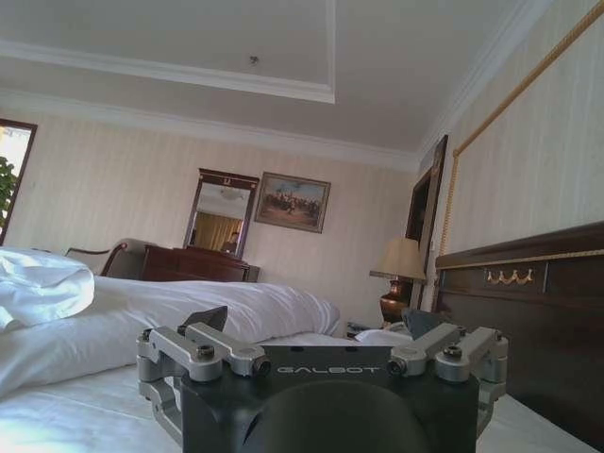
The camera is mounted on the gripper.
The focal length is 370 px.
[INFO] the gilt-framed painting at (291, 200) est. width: 0.79 meters
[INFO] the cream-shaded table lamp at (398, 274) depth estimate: 2.70 meters
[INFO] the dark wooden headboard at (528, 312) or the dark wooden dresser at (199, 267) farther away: the dark wooden dresser
